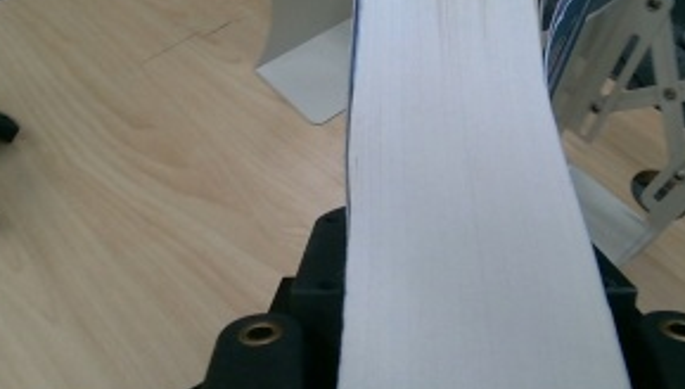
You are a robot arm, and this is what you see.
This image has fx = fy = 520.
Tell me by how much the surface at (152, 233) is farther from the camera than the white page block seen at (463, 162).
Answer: 0.294 metres
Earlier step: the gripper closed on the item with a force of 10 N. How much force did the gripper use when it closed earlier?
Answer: 10 N
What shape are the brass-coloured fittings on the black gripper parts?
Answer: Round, like rings
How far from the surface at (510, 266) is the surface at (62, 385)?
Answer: 0.331 metres
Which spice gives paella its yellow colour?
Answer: Saffron
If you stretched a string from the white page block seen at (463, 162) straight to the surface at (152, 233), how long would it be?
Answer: 0.334 metres
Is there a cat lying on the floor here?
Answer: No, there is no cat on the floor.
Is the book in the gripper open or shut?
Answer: The book is shut, with its pages pressed together.
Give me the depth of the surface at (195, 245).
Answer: 0.374 metres
